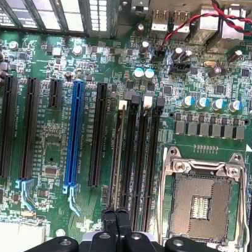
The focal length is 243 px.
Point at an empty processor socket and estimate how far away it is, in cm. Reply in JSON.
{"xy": [204, 198], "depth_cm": 21.3}
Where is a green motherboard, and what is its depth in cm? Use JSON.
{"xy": [53, 127], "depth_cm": 22.0}
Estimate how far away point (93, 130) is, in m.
0.209
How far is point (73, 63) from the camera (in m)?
0.219
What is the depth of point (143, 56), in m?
0.216
